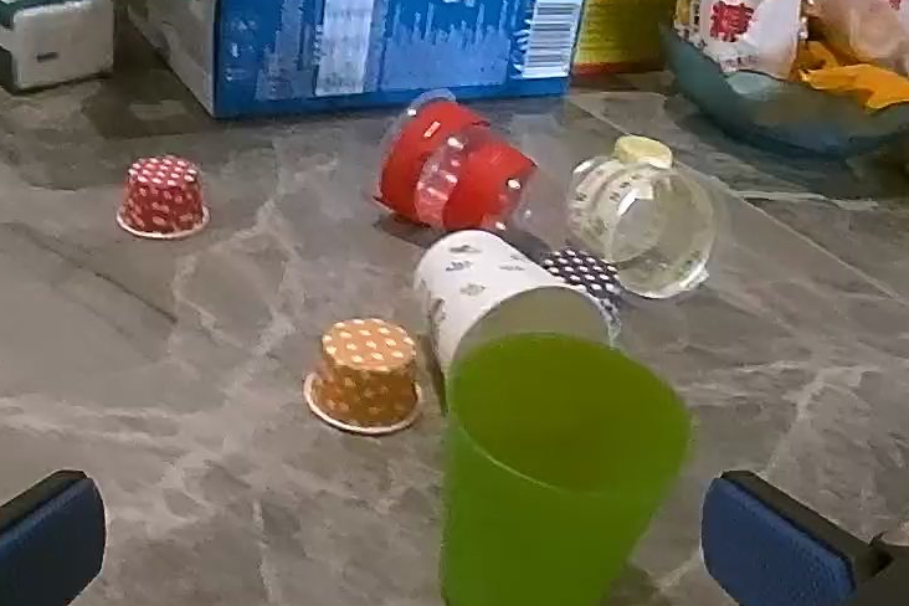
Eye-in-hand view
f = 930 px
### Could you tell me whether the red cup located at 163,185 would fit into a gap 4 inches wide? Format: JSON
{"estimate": true}

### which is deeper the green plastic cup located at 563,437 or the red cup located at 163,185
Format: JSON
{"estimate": "red cup"}

